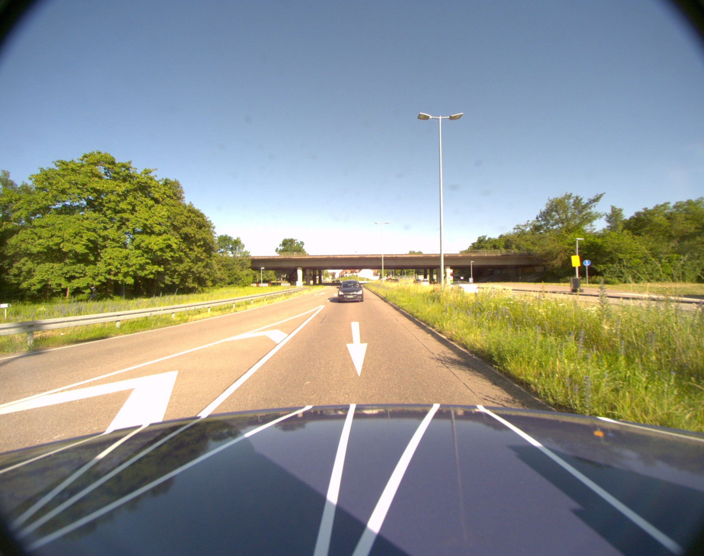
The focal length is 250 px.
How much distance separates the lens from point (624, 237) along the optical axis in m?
38.4

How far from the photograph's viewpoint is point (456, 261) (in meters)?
55.0

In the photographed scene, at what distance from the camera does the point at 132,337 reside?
8.63 metres

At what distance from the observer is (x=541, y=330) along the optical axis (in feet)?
16.7

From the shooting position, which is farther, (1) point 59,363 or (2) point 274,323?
(2) point 274,323

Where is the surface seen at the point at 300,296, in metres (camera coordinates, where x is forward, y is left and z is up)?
(25.43, 5.47, -1.60)

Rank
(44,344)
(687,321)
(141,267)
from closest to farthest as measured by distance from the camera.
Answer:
(687,321) < (44,344) < (141,267)

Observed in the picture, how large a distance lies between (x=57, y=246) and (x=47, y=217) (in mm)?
2504

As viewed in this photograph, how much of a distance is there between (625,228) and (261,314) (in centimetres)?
6694

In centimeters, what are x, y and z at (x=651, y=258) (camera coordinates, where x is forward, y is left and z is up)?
(3820, -4615, 345)

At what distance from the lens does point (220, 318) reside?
12.5 meters

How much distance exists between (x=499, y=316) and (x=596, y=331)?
2756 mm

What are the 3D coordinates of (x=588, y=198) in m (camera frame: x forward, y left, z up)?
(43.70, -41.49, 14.46)

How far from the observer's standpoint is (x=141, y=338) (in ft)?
27.2

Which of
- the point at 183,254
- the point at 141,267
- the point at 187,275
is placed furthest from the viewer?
the point at 187,275

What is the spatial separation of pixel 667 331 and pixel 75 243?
930 inches

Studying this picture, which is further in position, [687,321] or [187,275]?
[187,275]

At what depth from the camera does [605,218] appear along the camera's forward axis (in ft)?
164

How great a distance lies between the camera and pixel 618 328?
441 centimetres

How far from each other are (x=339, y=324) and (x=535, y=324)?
5.98 metres

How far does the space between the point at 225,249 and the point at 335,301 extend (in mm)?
38065

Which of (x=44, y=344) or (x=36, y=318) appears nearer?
(x=44, y=344)

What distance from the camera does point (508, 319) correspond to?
19.9 ft
